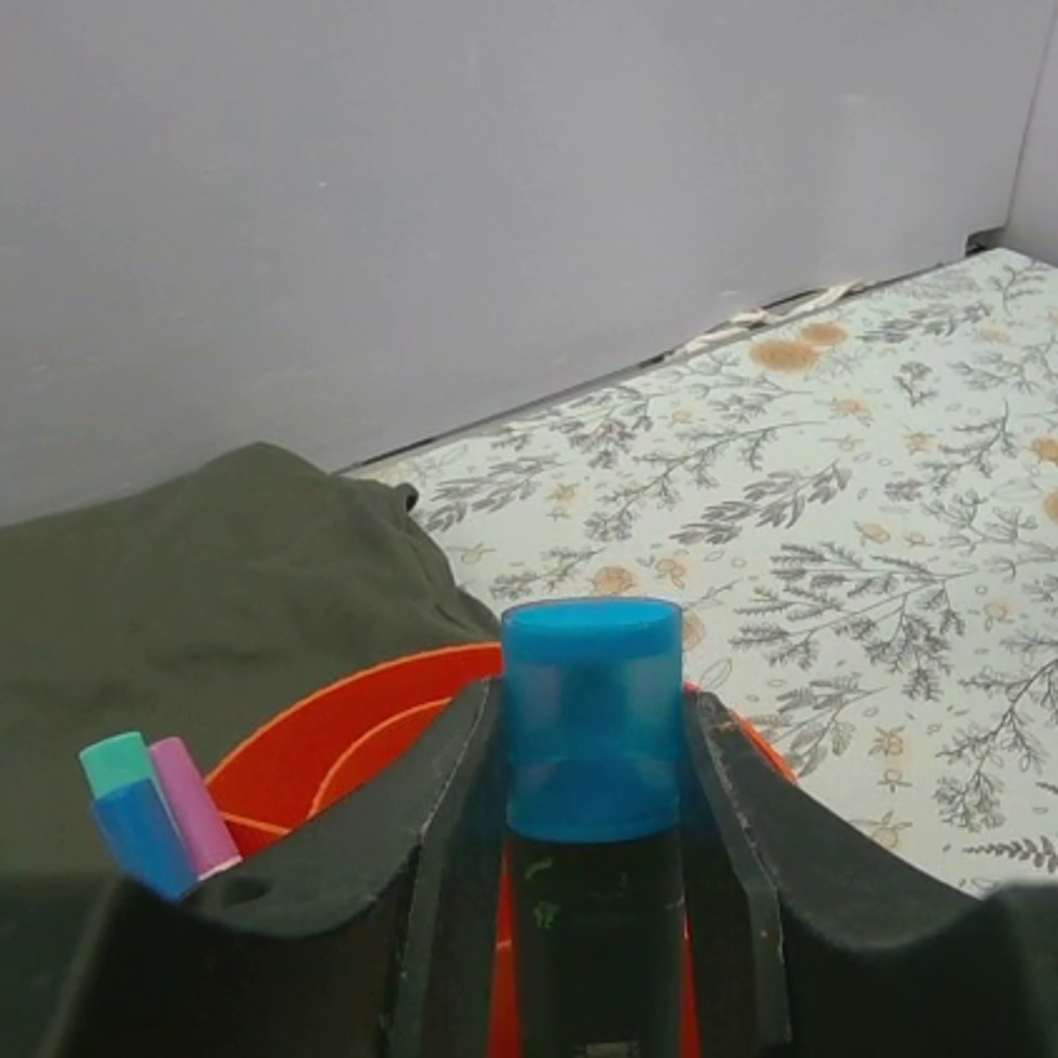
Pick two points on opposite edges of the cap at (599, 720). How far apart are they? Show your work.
Actual size ≈ 2.3 cm
Opposite edges: (508, 722), (681, 719)
Size in the image = √((681 - 508)² + (722 - 719)²) = 173 px
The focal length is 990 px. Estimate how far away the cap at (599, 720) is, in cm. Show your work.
Depth = focal length × actual size / size in the image = 990 × 2.3 / 173 = 13.2 cm
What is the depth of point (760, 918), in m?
0.07
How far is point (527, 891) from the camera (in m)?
0.13
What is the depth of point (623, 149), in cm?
53.9
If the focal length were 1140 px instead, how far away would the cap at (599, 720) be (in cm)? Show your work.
Depth = focal length × actual size / size in the image = 1140 × 2.3 / 173 = 15.2 cm
